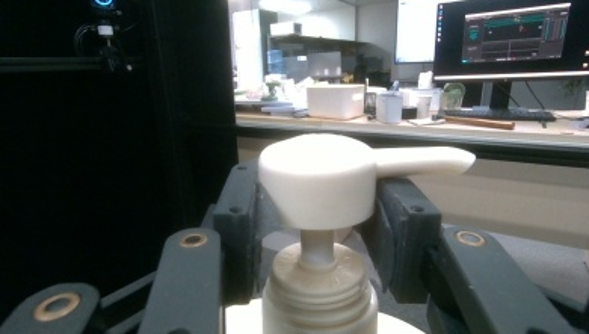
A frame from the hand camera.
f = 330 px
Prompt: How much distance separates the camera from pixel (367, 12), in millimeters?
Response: 4531

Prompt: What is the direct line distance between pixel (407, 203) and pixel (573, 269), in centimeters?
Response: 215.9

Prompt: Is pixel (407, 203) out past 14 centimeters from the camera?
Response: no

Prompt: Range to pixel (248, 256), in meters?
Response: 0.075

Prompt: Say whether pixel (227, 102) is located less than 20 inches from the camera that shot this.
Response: no

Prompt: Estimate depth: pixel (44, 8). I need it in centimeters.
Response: 95.9

